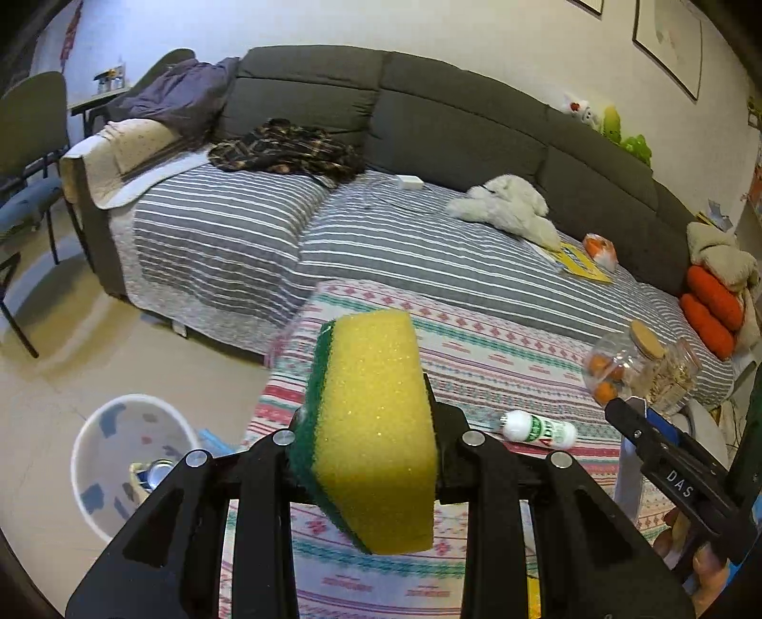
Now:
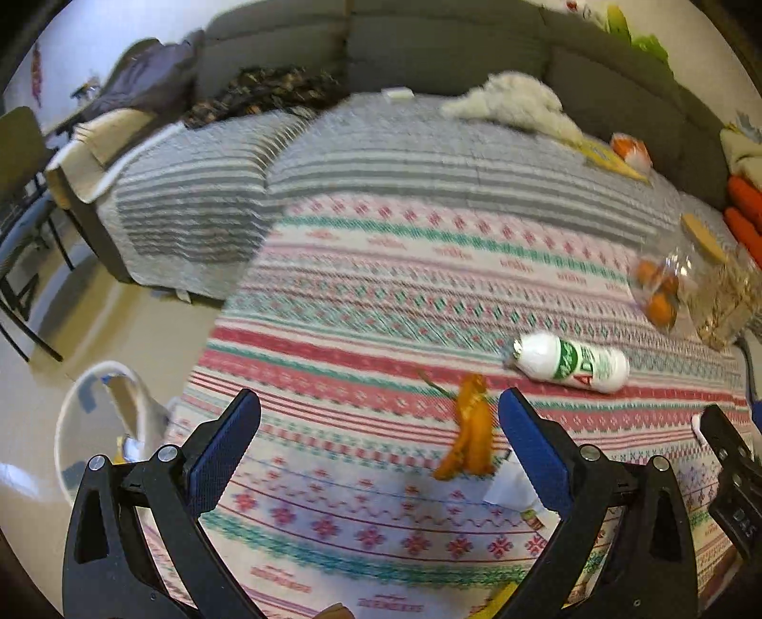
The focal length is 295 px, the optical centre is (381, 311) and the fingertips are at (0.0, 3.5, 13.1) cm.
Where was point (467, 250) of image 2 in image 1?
[466, 345]
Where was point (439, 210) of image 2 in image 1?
[447, 310]
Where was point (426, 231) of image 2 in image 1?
[437, 327]
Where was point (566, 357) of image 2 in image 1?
[534, 427]
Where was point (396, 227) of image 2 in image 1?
[414, 321]
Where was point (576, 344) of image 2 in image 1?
[541, 418]
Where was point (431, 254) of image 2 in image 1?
[440, 347]
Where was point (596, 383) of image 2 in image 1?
[554, 444]
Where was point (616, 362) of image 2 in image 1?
[567, 431]
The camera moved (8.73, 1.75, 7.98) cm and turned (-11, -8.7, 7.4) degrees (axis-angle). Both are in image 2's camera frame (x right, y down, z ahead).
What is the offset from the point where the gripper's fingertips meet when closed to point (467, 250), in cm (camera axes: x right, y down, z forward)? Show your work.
Same point in image 1: (466, 345)
Lens distortion: small
Without the rotation = (466, 345) rotated by (11, 8.7, -7.4) degrees = (517, 274)
Shift in x = 517 - 467 = 50 px
Pixels from centre = 517 - 381 = 136 px
Depth = (focal length × move right - pixels from centre × move ahead) / shift = (295 × 8.73 - 136 × 7.98) / 50 = (2575.35 - 1085.28) / 50 = 1490.07 / 50 = 29.8 cm
Right of the camera ≈ 9.2 cm
Down from the camera ≈ -6.4 cm
Offset = (right, down, depth) - fingertips = (9.2, -6.4, 29.8) - (0.0, 3.5, 13.1) = (9.2, -9.9, 16.7) cm
Would closing now pinch that exact spot? no
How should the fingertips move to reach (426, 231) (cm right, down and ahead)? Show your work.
Same point in image 1: (437, 327)
Lens distortion: small
Without the rotation = (437, 327) rotated by (11, 8.7, -7.4) degrees = (484, 259)
Shift in x = 484 - 426 = 58 px
Pixels from centre = 484 - 381 = 103 px
Depth = (focal length × move right - pixels from centre × move ahead) / shift = (295 × 8.73 - 103 × 7.98) / 58 = (2575.35 - 821.94) / 58 = 1753.41 / 58 = 30.2 cm
Right of the camera ≈ 4.8 cm
Down from the camera ≈ -8.5 cm
Offset = (right, down, depth) - fingertips = (4.8, -8.5, 30.2) - (0.0, 3.5, 13.1) = (4.8, -12.0, 17.1) cm
Would closing now pinch that exact spot? no
